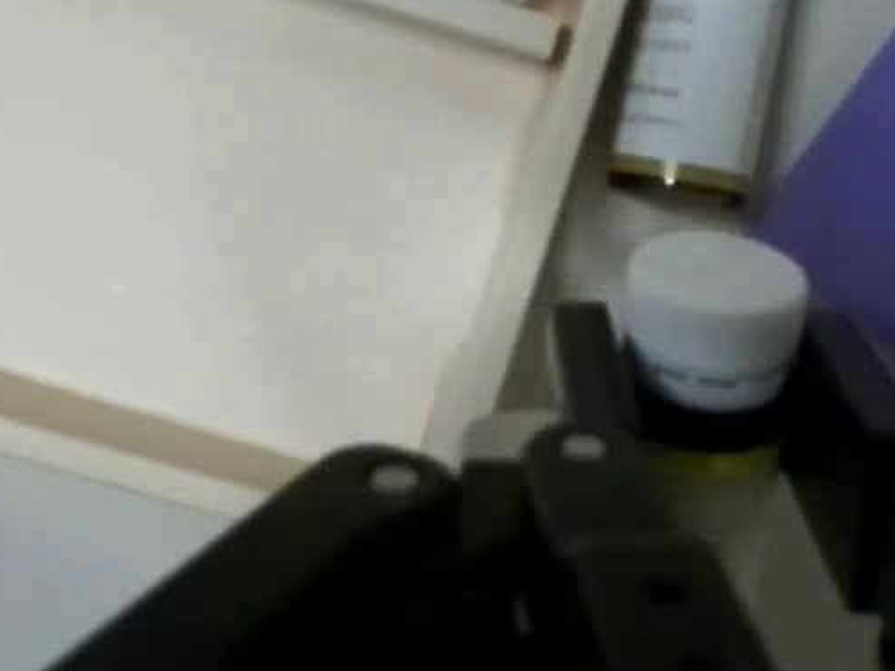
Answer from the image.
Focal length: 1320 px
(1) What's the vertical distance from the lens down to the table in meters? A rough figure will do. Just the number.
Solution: 0.24
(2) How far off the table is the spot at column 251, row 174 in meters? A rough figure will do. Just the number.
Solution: 0.00
